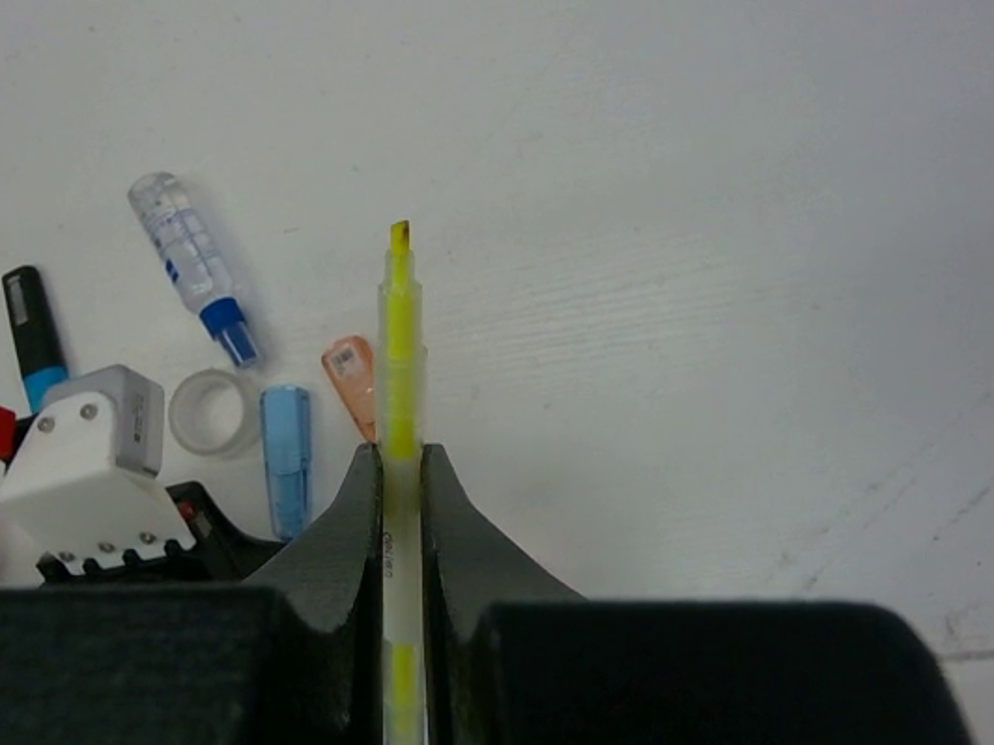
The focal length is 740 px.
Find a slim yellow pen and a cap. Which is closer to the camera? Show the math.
Slim yellow pen: at (400, 297), depth: about 12.9 cm
Cap: at (221, 316), depth: about 41.4 cm
Depths: 12.9 < 41.4
Closer to the camera: slim yellow pen
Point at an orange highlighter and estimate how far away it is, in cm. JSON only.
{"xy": [350, 357], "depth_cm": 40.5}
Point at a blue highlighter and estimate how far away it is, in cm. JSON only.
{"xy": [30, 320], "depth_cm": 45.3}
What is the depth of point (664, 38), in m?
0.405
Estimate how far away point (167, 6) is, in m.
0.480
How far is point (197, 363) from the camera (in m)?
0.440
